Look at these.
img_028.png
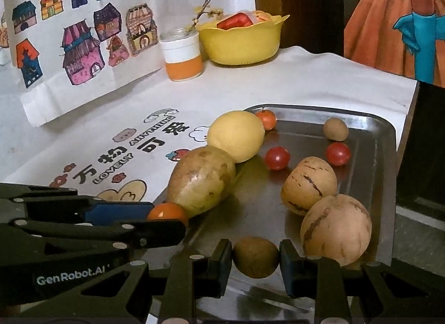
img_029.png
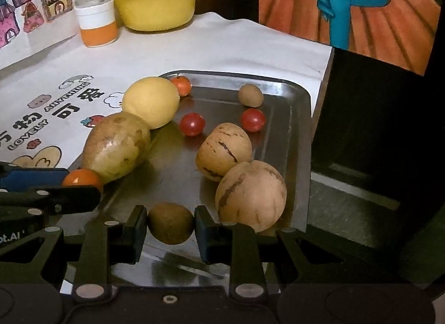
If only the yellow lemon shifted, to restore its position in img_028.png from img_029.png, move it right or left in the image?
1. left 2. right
2
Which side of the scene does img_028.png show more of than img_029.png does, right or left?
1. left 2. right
1
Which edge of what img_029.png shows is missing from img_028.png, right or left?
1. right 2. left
1
